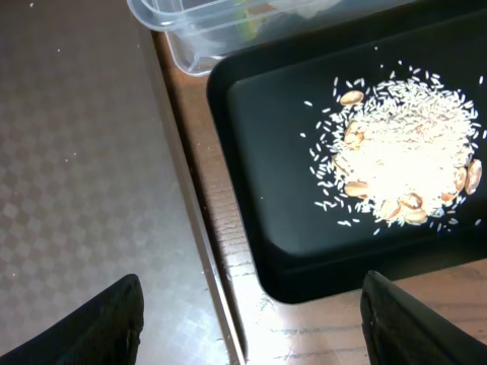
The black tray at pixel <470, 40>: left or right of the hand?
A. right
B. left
A. right
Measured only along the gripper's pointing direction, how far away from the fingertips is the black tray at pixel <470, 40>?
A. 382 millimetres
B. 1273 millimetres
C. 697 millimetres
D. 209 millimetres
D. 209 millimetres
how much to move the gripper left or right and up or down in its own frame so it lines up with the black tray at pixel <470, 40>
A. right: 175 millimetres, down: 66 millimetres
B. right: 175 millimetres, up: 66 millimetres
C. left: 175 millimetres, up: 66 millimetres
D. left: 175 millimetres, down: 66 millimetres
B. right: 175 millimetres, up: 66 millimetres
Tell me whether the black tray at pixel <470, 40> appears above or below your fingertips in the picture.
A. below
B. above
B. above
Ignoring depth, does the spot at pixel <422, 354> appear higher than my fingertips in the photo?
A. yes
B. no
B. no
